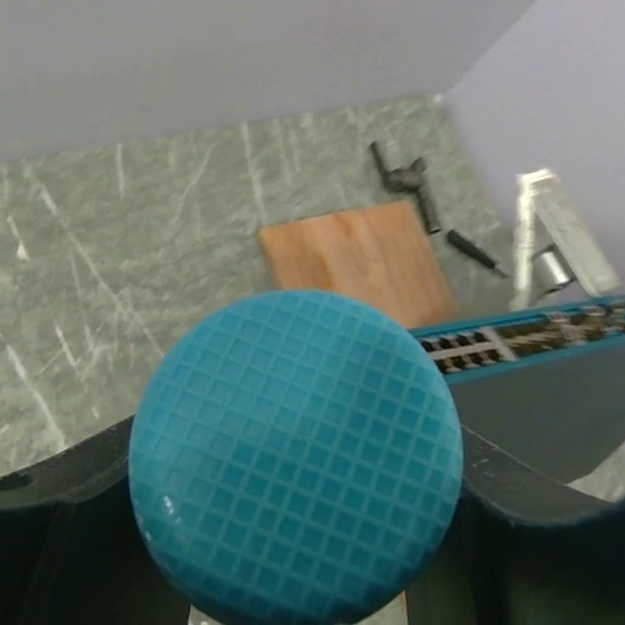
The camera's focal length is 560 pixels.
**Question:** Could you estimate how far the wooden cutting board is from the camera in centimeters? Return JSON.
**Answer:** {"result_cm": 67}

